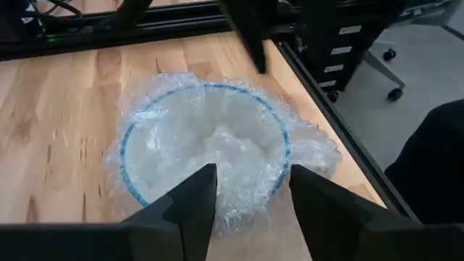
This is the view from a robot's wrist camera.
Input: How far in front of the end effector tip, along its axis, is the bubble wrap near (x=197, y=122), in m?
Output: About 0.040 metres along the axis.
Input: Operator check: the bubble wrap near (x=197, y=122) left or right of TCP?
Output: My answer: left.
